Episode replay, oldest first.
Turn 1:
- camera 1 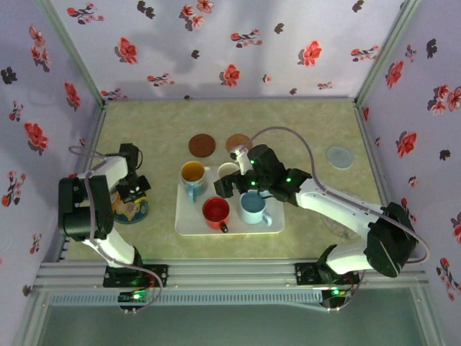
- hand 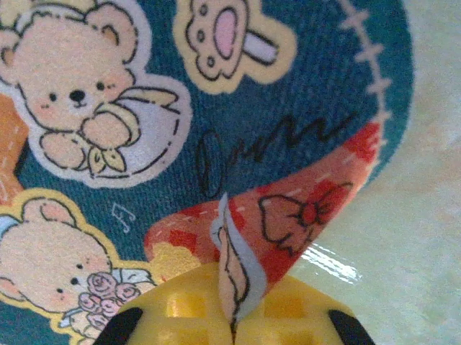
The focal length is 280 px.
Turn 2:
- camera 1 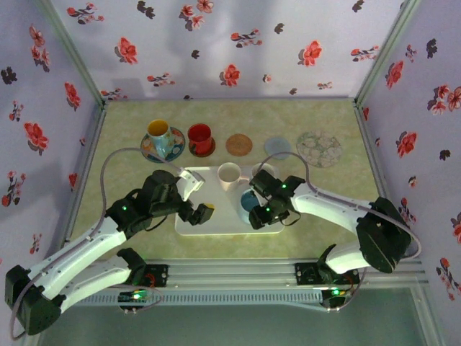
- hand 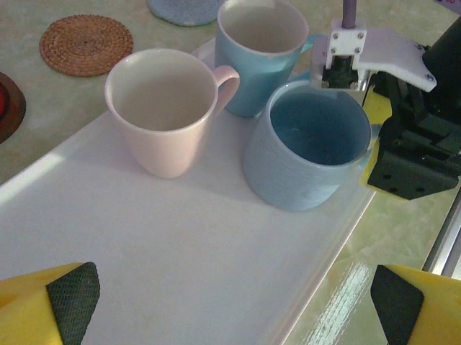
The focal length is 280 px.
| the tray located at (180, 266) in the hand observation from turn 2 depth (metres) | 0.249 |
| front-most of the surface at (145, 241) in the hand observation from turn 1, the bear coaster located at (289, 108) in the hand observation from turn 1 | bear coaster located at (289, 108) in the hand observation from turn 1 |
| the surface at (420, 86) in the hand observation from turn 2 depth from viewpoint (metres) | 0.177 |
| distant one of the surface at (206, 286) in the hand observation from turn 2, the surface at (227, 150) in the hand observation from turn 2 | surface at (227, 150) in the hand observation from turn 2 |
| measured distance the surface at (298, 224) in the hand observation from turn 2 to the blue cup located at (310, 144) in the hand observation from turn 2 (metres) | 0.095 |
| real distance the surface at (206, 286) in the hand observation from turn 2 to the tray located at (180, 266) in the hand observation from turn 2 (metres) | 0.029 |
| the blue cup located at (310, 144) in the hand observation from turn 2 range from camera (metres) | 0.320 |
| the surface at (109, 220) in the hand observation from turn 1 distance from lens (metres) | 0.086 |
